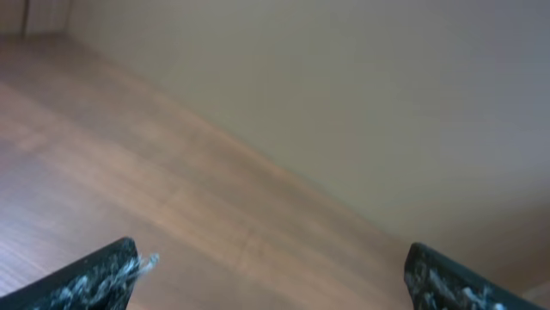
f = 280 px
How far into the scene is the surface at (55, 212), counting from the camera? Tell me briefly. -> Looks like 37.4 cm.
For this image, determine the depth of the surface at (134, 91). Tell me briefly. -> I'd estimate 67.6 cm.
Say the depth of the surface at (161, 271). Tell me briefly. -> Estimated at 39.7 cm.
Where along the depth axis is the surface at (378, 46), counting from the camera? Tell me briefly. -> The surface at (378, 46) sits about 63.0 cm away.
How far away from the viewer does the surface at (339, 271) sit? Tell me briefly. -> Roughly 61.3 cm from the viewpoint.
The surface at (498, 186) and the surface at (438, 284): which one is nearer to the camera? Tell me briefly. -> The surface at (438, 284) is nearer the lens.
Tell me how far it is between the surface at (161, 271) and the surface at (134, 91). Tell me briefly. -> Around 46.3 cm.
